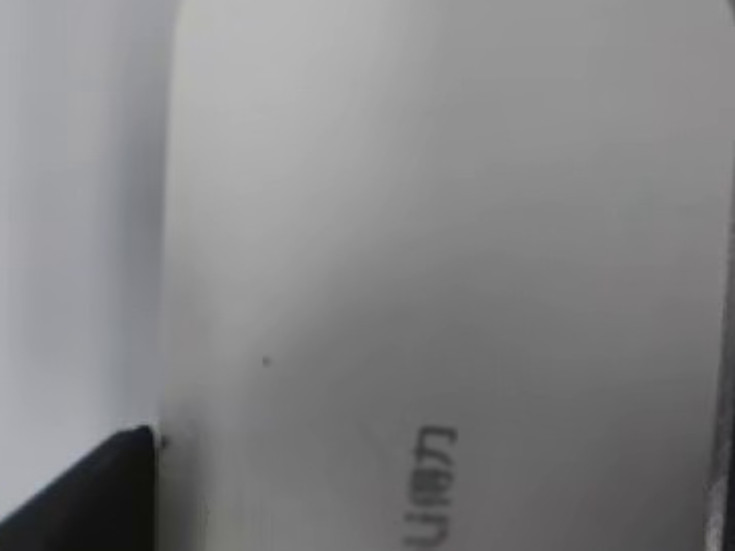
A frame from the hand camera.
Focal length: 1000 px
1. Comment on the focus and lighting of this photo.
The photo is blurry and softly lit, with a dim shadow over the lower part of the pale surface.
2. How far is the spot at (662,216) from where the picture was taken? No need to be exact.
about 11 cm
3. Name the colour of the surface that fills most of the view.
Light grey or off-white
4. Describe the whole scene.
A smooth, pale grey object with rounded upper corners fills most of the view, seen very close up. Dark printed characters run sideways near its lower edge, and there is a small dark speck on its surface. A black shape pokes in at the lower left against a blurry pale background.
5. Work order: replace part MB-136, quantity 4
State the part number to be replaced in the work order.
MB-136
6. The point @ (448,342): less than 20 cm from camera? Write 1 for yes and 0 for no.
1
